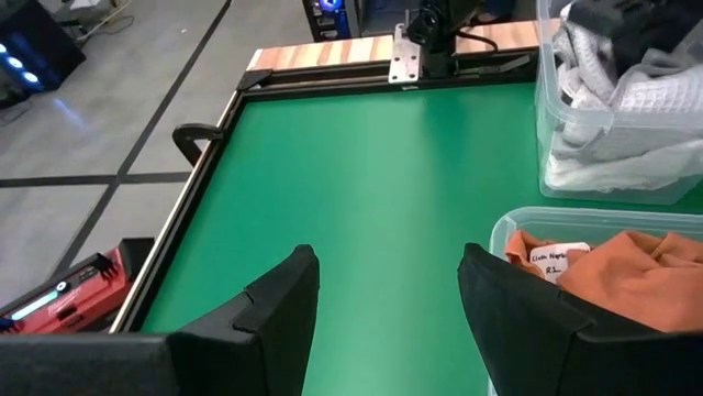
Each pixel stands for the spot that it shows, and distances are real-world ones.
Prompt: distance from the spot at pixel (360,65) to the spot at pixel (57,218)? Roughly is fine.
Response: 2.07 metres

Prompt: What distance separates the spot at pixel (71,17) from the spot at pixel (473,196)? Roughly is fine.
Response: 4.50 metres

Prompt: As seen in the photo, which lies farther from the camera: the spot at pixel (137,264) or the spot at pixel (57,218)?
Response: The spot at pixel (57,218)

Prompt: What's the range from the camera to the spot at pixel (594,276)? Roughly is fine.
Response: 0.23 metres

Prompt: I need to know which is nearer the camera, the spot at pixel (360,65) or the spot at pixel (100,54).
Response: The spot at pixel (360,65)

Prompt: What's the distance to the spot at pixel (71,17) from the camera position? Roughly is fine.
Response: 3.41 metres

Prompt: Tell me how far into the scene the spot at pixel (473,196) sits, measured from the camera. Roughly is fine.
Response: 0.47 metres

